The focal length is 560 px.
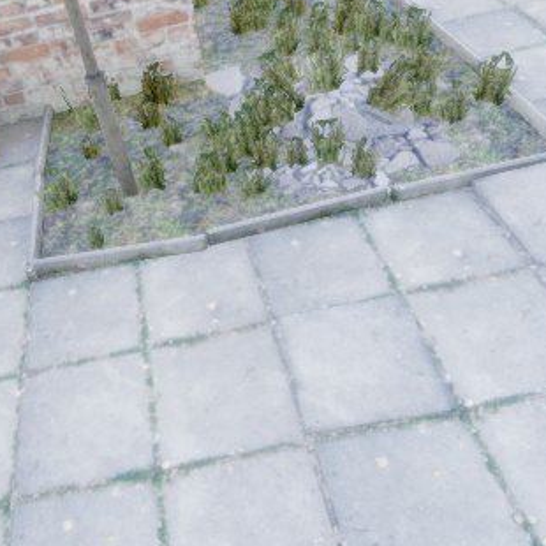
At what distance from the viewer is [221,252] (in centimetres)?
497

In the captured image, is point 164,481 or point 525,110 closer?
point 164,481

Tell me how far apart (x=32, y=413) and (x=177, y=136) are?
3384 mm

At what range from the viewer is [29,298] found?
186 inches

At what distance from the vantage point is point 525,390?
13.1 ft

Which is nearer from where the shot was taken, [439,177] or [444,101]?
[439,177]

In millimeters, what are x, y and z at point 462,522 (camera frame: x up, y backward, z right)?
(-1390, -3444, 1022)

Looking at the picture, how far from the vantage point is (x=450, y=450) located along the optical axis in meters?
3.73

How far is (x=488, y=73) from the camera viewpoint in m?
5.98

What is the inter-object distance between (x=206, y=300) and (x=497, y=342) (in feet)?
6.94

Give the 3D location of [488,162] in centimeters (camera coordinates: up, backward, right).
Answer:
(102, -554, 191)

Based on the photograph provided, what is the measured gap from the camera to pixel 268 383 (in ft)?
13.4

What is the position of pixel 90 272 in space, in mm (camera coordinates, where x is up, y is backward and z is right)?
(11, -4906, -1664)

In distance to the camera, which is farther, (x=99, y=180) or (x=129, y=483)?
(x=99, y=180)

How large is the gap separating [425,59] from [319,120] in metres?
1.76

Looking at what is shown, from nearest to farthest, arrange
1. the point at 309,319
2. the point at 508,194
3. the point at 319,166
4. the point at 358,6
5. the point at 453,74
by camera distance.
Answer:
the point at 309,319 < the point at 508,194 < the point at 319,166 < the point at 453,74 < the point at 358,6

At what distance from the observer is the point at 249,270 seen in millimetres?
4812

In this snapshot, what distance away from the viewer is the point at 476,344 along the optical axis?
4.23 metres

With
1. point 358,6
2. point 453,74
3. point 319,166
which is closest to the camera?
point 319,166

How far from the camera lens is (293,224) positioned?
515cm

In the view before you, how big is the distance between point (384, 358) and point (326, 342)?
16.1 inches

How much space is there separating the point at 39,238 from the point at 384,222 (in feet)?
10.5

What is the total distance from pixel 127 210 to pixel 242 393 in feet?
7.82
